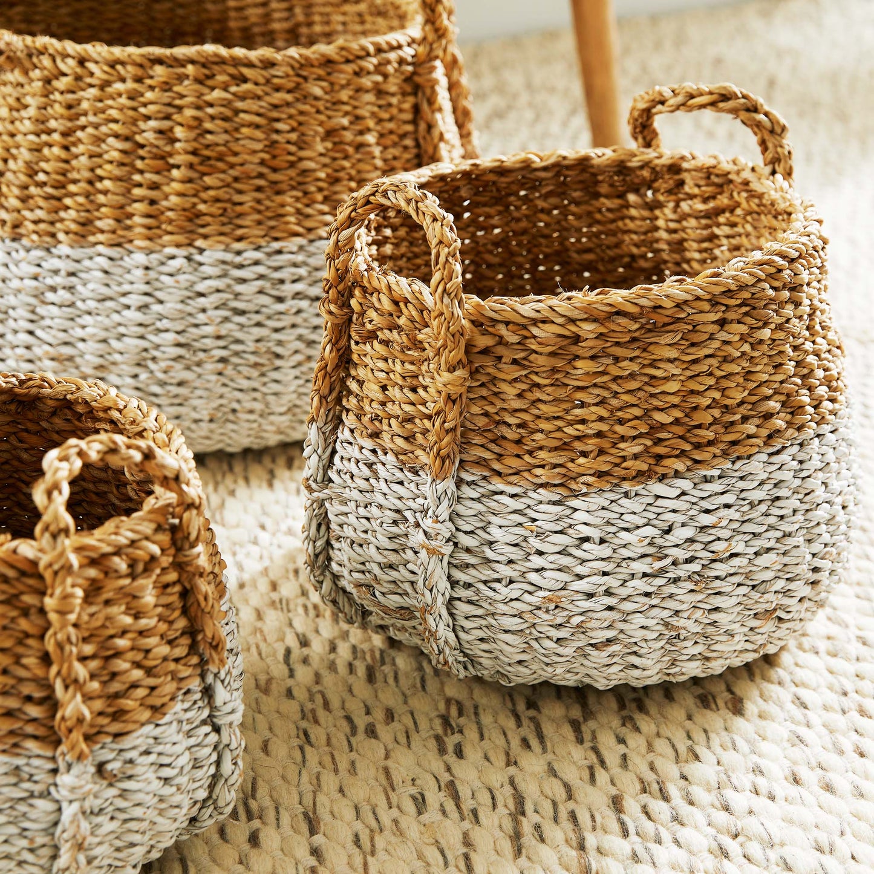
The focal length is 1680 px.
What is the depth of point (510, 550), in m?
1.095
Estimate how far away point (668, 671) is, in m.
1.142
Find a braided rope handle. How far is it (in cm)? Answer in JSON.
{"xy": [441, 412], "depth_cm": 107.4}
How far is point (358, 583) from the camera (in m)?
1.179
